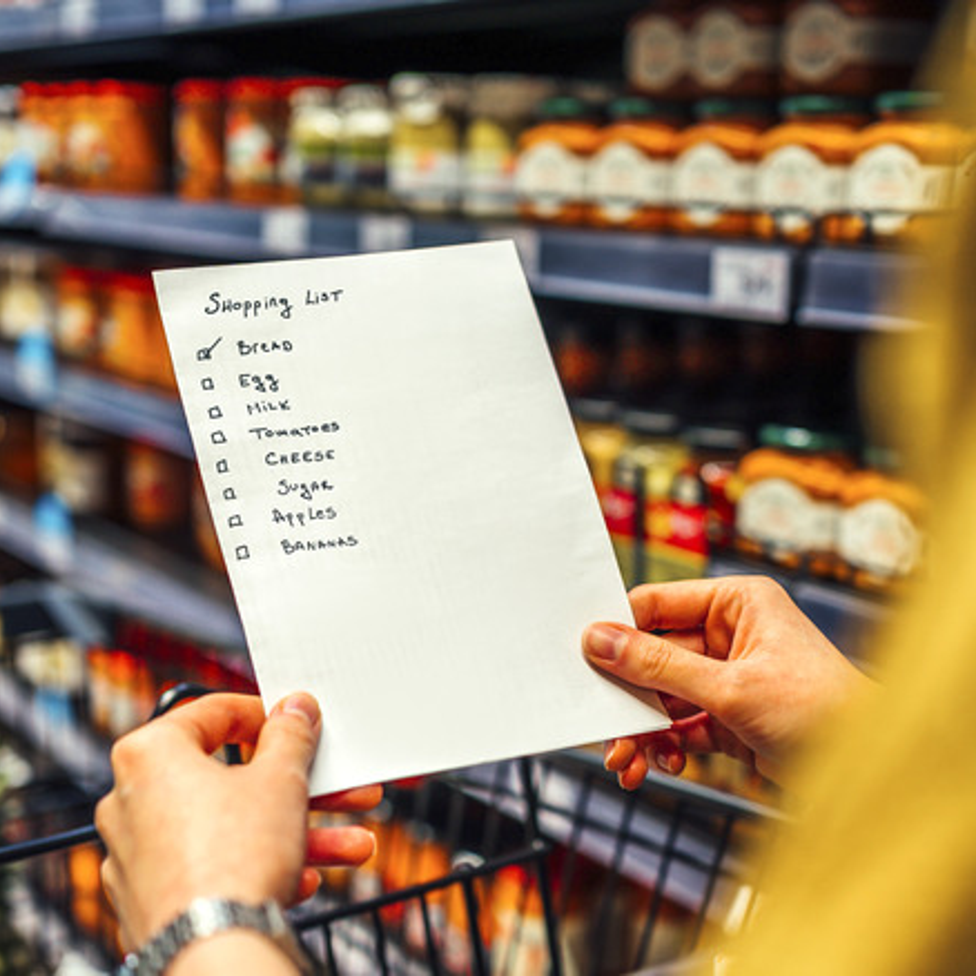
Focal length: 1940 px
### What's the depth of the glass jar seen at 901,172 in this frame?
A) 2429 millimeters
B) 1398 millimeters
B

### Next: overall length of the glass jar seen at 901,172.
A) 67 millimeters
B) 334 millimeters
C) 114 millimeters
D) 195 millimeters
C

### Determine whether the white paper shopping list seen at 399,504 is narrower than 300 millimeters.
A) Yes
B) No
A

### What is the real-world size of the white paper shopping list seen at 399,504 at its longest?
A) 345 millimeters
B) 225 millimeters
B

